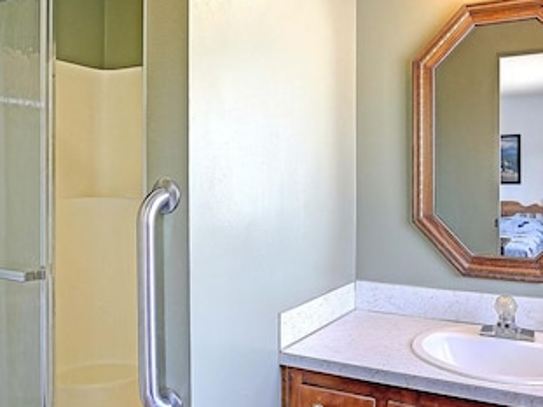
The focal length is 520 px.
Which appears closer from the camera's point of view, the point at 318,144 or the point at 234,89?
the point at 234,89

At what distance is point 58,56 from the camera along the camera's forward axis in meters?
2.07

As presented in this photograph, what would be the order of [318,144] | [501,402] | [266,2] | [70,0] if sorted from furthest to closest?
[70,0] > [318,144] > [266,2] > [501,402]

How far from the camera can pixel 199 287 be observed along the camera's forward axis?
123 centimetres

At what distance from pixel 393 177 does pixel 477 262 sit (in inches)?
17.2

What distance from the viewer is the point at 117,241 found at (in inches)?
93.2

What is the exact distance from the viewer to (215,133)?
4.15 feet

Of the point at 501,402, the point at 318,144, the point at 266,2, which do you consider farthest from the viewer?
the point at 318,144

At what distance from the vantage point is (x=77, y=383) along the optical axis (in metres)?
2.27

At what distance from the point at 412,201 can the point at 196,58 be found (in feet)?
3.42

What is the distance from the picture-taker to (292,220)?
1.61 metres

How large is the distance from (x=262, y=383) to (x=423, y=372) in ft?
1.44

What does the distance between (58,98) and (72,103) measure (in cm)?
14

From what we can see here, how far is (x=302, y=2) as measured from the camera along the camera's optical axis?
1.66 meters

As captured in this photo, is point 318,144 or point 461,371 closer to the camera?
point 461,371

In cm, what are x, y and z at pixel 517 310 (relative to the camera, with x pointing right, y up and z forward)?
(83, -36, 169)

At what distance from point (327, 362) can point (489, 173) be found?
34.6 inches

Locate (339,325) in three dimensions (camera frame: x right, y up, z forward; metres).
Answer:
(0.24, -0.43, 1.80)

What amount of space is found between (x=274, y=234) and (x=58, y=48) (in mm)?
1199

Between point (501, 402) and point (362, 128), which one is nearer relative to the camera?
point (501, 402)

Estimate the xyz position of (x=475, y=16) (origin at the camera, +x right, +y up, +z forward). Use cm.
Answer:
(72, 65, 176)

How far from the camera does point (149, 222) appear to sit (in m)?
1.15

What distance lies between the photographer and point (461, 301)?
5.94 feet
